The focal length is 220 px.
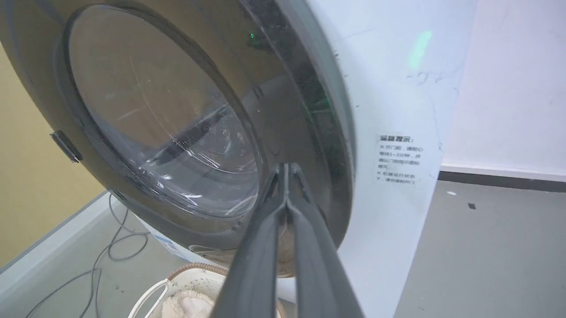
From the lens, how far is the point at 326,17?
0.13 metres

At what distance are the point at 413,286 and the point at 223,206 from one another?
0.49 m

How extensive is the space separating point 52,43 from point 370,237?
1.443 ft

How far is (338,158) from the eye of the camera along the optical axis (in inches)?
6.03

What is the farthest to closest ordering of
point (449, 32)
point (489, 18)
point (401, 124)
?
point (489, 18) > point (401, 124) > point (449, 32)

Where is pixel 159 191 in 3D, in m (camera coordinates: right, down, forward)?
(-0.226, 0.061, 0.398)

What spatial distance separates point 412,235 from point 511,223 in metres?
0.63

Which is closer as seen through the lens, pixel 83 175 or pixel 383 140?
pixel 383 140

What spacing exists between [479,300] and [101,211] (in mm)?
1376

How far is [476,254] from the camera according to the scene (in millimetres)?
531

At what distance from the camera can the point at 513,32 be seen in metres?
0.44

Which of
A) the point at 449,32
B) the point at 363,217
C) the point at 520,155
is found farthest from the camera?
the point at 520,155

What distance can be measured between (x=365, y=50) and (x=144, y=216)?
0.46 metres

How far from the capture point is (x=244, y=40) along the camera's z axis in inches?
5.21

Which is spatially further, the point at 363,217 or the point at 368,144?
the point at 363,217

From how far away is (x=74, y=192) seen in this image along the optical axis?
874mm

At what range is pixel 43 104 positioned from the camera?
30.5 centimetres

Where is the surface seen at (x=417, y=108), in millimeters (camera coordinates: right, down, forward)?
(91, -33, 144)

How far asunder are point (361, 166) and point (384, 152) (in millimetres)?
23

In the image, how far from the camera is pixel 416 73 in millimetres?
132

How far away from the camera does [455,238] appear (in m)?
0.57

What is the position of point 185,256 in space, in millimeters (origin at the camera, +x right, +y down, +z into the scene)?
(-277, 286, 621)

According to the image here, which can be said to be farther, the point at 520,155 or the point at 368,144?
the point at 520,155
